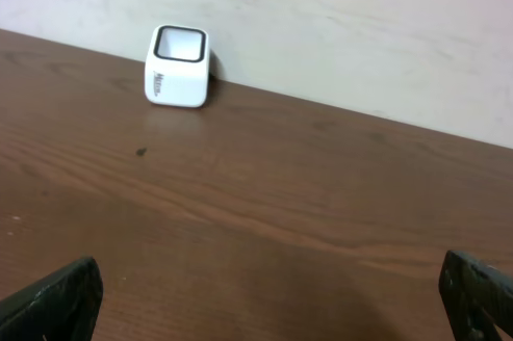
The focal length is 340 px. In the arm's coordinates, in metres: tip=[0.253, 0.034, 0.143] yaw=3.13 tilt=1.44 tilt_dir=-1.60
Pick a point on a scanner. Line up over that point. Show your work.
Scanner: pixel (179, 66)
Going straight down, the gripper lands: below the picture
Error right in the picture ≈ -0.114 m
Error up in the picture ≈ 0.406 m
Picture right, in the arm's axes = (cos(yaw), sin(yaw)) = (cos(3.13), sin(3.13)) = (-1.000, 0.012)
Picture up, in the arm's axes = (-sin(yaw), cos(yaw)) = (-0.012, -1.000)
Move = error right × picture right + error up × picture up = -0.114 × (-1.000, 0.012) + 0.406 × (-0.012, -1.000) = (0.109, -0.407) m
Target = tip + move = (0.253, 0.034) + (0.109, -0.407) = (0.362, -0.373) m
Distance to move = √(0.109² + (-0.407)²) = 0.421 m
Lined up before the move (within 0.02 m)? 0.421 ≥ 0.02, so no
